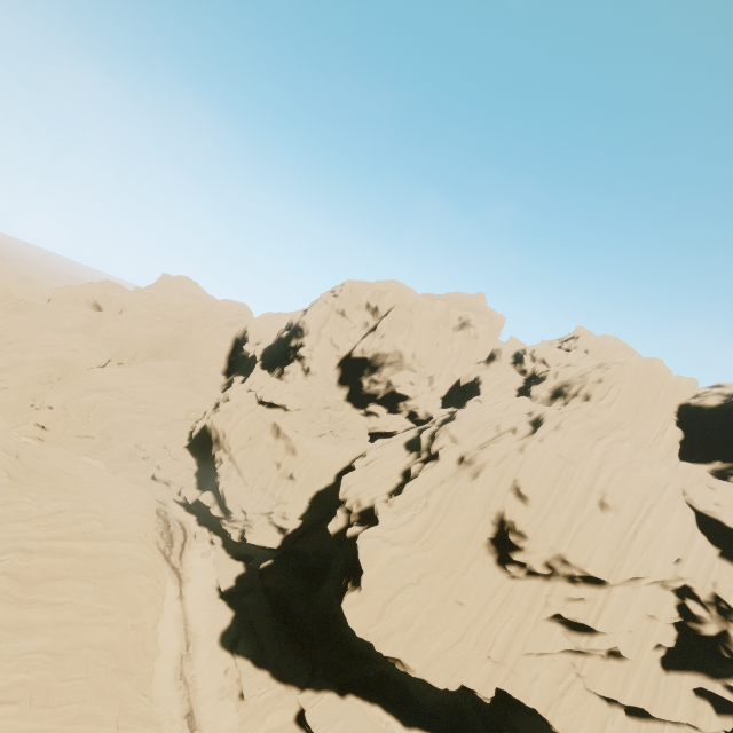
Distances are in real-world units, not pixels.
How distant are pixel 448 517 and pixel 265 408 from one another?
86.5 feet

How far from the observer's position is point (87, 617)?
80.8 feet

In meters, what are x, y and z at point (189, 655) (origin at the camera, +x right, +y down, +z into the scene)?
(-17.09, 27.94, 35.41)

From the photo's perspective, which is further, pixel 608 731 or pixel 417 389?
pixel 417 389

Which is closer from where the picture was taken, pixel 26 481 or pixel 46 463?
pixel 26 481

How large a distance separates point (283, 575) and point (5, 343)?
51.6 m

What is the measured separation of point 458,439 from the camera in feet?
123

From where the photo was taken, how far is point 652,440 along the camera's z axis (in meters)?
34.5

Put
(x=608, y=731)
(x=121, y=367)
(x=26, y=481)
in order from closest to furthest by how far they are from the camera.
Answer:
(x=608, y=731) → (x=26, y=481) → (x=121, y=367)

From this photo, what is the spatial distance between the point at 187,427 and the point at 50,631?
118 feet

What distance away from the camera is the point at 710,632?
87.9ft

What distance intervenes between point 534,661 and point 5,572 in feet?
119

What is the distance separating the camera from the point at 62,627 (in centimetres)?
2325

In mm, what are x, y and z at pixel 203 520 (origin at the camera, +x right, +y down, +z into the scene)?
(-21250, 20057, 47719)

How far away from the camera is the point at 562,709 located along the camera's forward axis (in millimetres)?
25719

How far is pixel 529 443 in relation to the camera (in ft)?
105

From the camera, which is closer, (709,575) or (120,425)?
(709,575)

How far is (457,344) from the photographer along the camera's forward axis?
2232 inches

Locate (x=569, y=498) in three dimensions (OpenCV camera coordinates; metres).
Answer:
(15.83, 10.30, 28.55)

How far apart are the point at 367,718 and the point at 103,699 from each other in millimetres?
22742

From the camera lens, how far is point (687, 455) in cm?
3562

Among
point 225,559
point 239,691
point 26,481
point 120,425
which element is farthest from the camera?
point 120,425

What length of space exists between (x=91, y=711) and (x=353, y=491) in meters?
22.8
